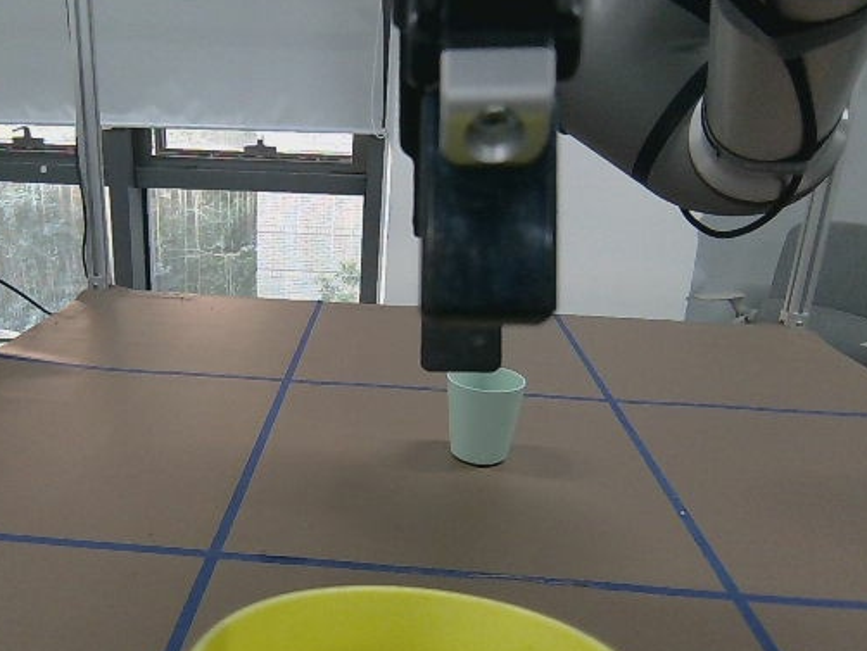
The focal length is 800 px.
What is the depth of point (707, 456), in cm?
83.5
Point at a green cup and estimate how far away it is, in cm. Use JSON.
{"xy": [486, 401], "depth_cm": 76.8}
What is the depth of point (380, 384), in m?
0.995
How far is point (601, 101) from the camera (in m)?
0.486
